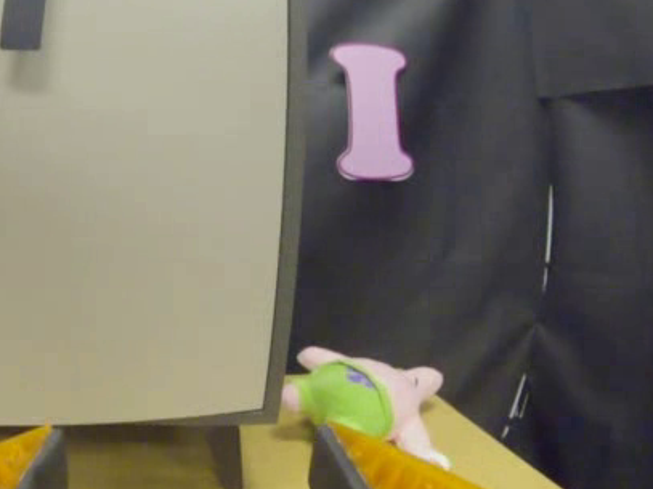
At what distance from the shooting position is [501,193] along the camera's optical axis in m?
1.075

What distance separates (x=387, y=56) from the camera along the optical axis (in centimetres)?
94.5

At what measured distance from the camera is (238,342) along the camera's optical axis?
43.1cm

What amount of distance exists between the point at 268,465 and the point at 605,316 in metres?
0.801

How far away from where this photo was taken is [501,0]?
3.398ft

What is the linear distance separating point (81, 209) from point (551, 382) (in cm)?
111.2

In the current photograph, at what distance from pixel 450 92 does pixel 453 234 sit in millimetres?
332

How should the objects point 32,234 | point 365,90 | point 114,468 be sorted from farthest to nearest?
1. point 365,90
2. point 114,468
3. point 32,234

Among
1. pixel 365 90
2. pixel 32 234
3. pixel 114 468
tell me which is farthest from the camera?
pixel 365 90

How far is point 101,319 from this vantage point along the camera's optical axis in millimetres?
374

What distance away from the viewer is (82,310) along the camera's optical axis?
36.6cm

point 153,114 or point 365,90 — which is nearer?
point 153,114

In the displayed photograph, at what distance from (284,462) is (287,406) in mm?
136

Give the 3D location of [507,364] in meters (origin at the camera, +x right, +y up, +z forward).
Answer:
(0.449, -0.314, 1.149)

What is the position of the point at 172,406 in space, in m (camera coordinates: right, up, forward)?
(-0.127, -0.162, 0.413)

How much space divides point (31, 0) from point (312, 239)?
2.394 feet

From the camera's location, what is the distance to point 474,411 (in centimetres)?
114.9

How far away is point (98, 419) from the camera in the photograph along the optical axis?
384 millimetres

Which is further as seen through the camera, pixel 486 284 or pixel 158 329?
pixel 486 284

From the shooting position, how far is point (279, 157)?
0.422 meters

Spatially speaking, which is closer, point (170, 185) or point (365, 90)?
point (170, 185)

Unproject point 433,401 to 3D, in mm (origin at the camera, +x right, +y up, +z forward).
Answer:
(192, -288, 810)

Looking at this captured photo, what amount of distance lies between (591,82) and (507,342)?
66.4 cm
